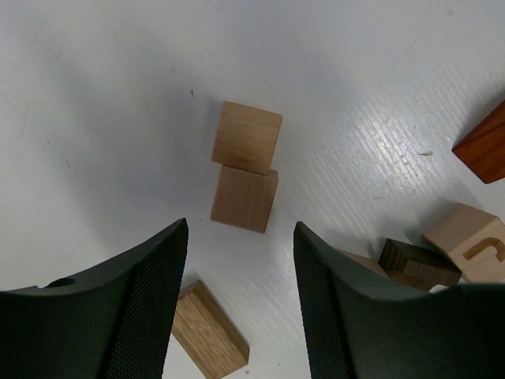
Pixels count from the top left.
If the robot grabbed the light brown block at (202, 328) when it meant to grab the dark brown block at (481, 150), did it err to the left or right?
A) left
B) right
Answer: A) left
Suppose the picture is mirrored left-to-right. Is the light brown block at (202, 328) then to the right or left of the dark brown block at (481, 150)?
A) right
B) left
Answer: A) right
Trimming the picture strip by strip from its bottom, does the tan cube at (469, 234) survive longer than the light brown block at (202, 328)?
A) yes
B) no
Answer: A) yes
